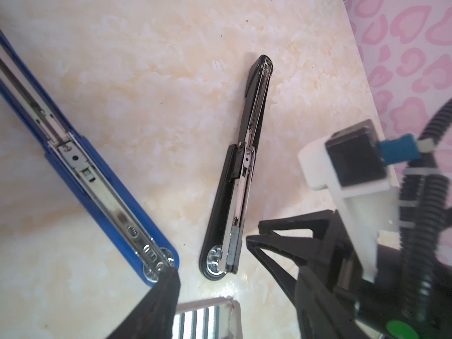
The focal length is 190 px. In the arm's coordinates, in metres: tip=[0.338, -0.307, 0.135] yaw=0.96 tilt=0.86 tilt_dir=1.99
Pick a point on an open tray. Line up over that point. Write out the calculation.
Open tray: pixel (204, 303)
Where the gripper would land: (175, 248)
Offset right in the picture ≈ 0.037 m
Offset up in the picture ≈ -0.056 m
Picture right, in the arm's axes = (cos(yaw), sin(yaw)) = (cos(0.96), sin(0.96)) = (0.574, 0.819)
Picture up, in the arm's axes = (-sin(yaw), cos(yaw)) = (-0.819, 0.574)
Move = offset right × picture right + offset up × picture up = 0.037 × (0.574, 0.819) + (-0.056) × (-0.819, 0.574) = (0.067, -0.002) m
Goal = tip + move = (0.338, -0.307) + (0.067, -0.002) = (0.405, -0.309) m
Length of the move = √(0.067² + (-0.002)²) = 0.067 m
Already lined up (within 0.02 m)? 0.067 ≥ 0.02, so no
